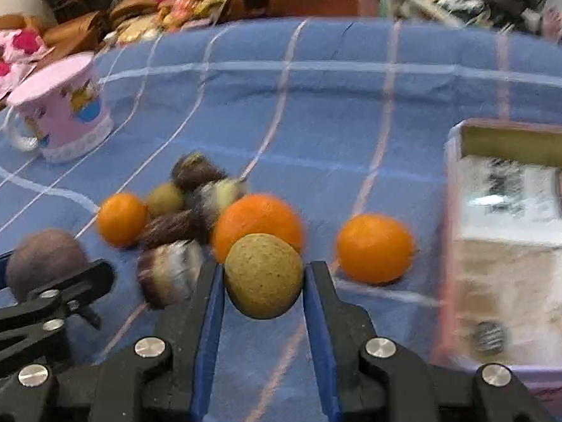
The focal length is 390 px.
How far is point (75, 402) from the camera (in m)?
0.06
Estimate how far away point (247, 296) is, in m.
0.11
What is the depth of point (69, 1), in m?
3.39
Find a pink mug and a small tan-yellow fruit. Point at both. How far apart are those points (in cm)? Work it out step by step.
Pink mug: at (60, 104), depth ≈ 33.4 cm
Small tan-yellow fruit: at (264, 272), depth ≈ 11.3 cm
Gap across the image ≈ 21.4 cm
Depth gap = 33.4 − 11.3 = 22.1 cm
Total distance = √(gap across the image² + depth gap²) = √(21.4² + 22.1²) = 30.8 cm
